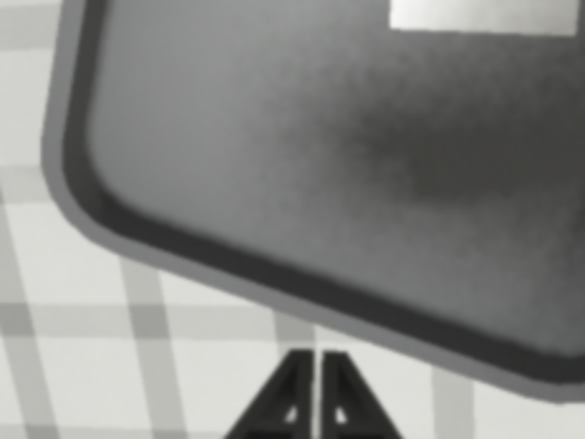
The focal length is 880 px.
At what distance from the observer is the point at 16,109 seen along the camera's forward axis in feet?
0.575

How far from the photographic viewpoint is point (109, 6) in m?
0.159

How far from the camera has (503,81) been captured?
0.149m

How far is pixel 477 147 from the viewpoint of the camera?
15.5 cm

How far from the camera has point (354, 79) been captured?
0.155m

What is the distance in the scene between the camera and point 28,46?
16.9cm
